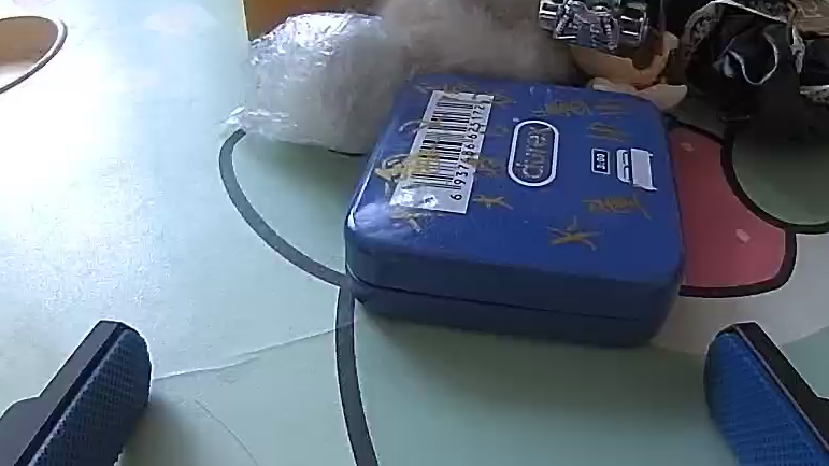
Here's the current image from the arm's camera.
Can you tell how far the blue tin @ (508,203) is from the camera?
13.0 centimetres.
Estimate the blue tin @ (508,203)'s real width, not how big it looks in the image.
6.6 centimetres.
